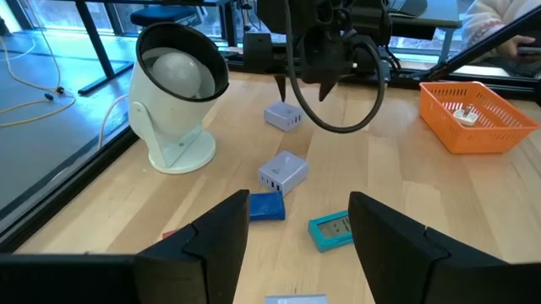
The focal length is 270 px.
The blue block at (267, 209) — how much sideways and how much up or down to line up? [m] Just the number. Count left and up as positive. (+0.017, -0.118)
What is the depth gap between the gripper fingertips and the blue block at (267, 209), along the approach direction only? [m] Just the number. 0.189
